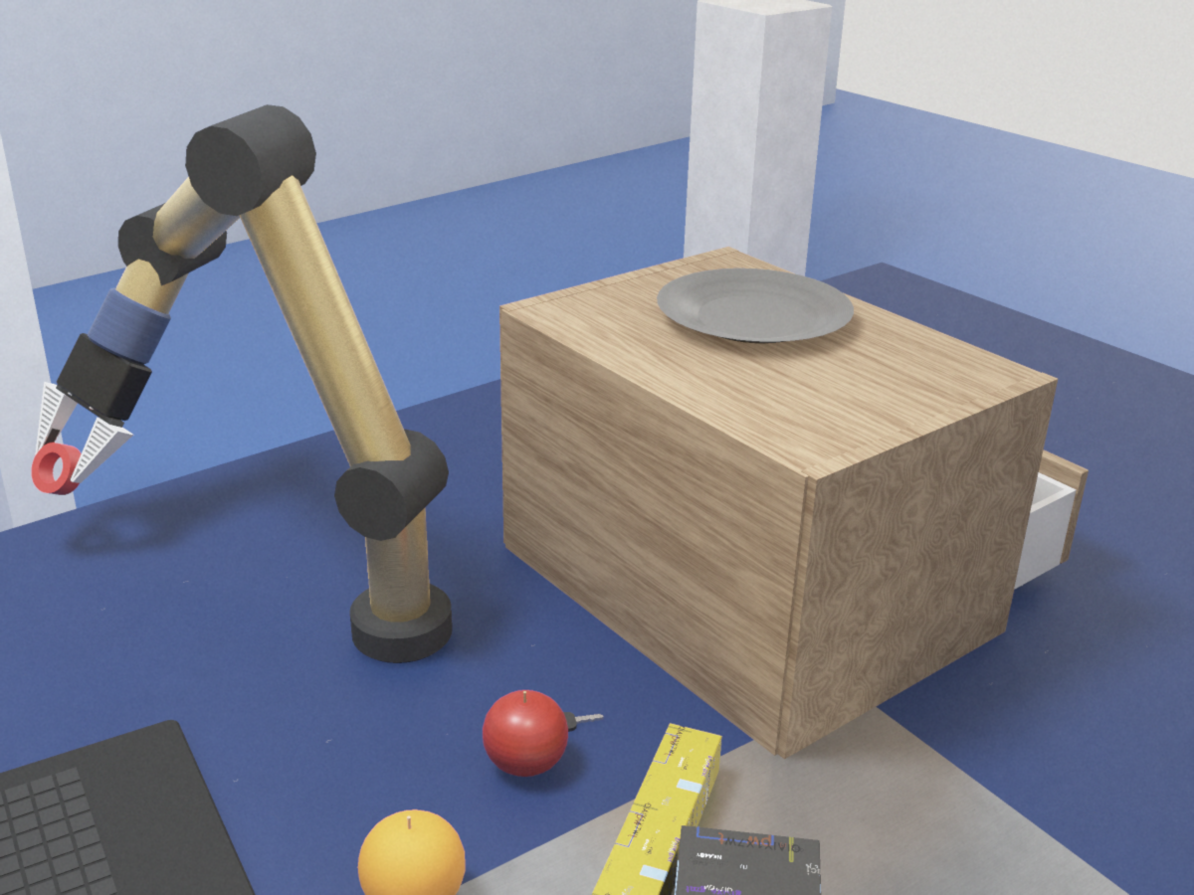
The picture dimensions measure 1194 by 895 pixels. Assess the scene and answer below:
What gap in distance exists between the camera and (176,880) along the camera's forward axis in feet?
3.07

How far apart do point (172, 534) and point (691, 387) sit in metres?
0.62

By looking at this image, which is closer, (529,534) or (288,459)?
(529,534)

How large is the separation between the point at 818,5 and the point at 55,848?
8.890 feet

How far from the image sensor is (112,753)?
105.3cm

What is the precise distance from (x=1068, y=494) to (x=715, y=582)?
421 mm

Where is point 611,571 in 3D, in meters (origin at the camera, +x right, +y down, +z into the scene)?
(0.014, 0.117, 1.207)

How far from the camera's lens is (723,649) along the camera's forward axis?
1.10 m

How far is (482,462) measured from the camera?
5.002 ft

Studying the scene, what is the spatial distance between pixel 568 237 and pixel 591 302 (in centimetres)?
305.9

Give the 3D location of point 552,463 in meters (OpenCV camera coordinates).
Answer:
(-0.043, 0.016, 1.238)

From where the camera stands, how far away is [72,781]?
1023 millimetres

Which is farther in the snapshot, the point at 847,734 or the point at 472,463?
the point at 472,463

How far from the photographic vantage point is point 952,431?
1.04 meters

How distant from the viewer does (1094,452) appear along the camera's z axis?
1.58m

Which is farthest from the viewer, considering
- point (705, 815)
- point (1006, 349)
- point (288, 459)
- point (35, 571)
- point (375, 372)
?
point (1006, 349)

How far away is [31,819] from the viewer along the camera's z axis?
98.5 centimetres
